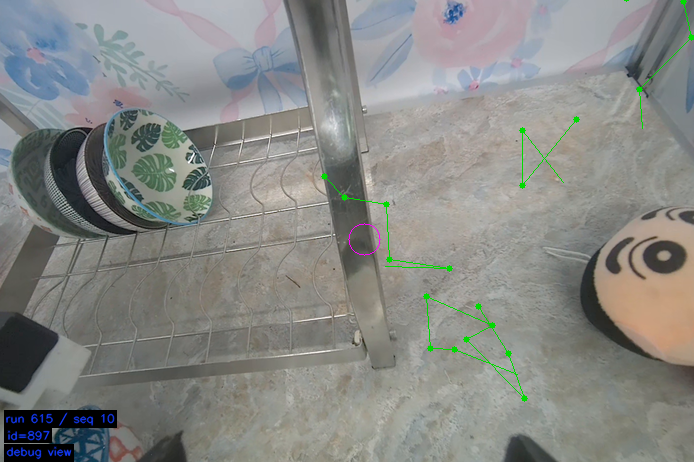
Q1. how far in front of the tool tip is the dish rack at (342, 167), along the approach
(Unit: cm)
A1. ~10.3 cm

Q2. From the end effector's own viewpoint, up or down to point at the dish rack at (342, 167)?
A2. Up

